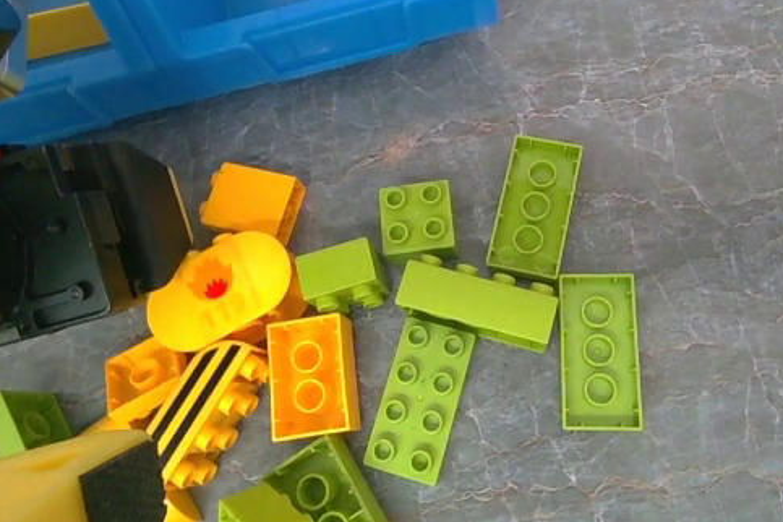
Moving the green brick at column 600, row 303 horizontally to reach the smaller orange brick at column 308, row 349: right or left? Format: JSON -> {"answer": "left"}
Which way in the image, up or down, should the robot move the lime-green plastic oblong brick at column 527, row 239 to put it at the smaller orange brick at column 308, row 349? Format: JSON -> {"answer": "down"}
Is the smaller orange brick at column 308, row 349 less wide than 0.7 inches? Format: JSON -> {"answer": false}
